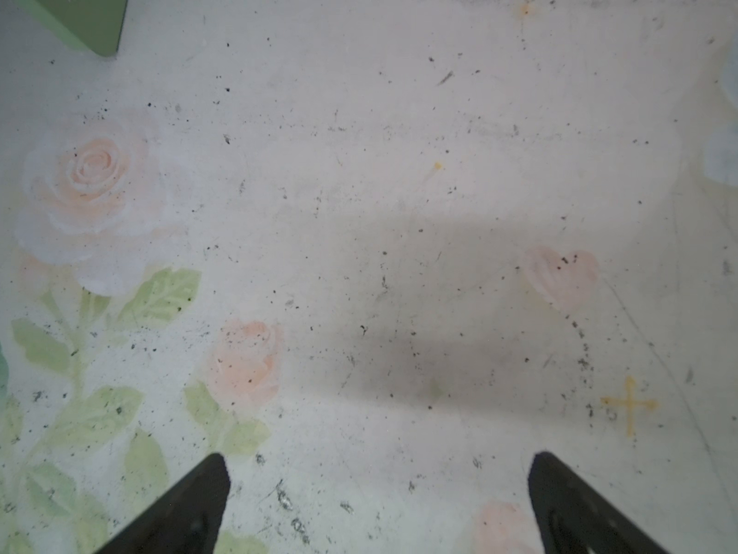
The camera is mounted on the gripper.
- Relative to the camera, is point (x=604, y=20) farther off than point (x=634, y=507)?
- Yes
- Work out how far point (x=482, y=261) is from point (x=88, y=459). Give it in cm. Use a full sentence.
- Point (x=88, y=459) lies at a distance from point (x=482, y=261) of about 24.2 cm.
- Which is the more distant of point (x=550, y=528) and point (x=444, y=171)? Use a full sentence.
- Checking point (x=550, y=528) against point (x=444, y=171), the farther from the camera turns out to be point (x=444, y=171).
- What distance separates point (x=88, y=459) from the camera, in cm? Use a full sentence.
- As far as I can tell, point (x=88, y=459) is 17.4 cm from the camera.
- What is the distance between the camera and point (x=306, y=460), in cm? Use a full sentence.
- The image puts point (x=306, y=460) at a depth of 16.0 cm.
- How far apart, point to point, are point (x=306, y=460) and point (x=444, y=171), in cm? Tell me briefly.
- Straight-line distance, point (x=306, y=460) to point (x=444, y=171): 16.5 cm.
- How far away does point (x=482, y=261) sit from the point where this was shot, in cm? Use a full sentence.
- Looking through the camera, point (x=482, y=261) is about 16.6 cm away.
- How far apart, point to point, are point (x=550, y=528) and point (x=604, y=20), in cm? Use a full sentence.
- A straight line from point (x=550, y=528) to point (x=604, y=20) would be 23.9 cm long.
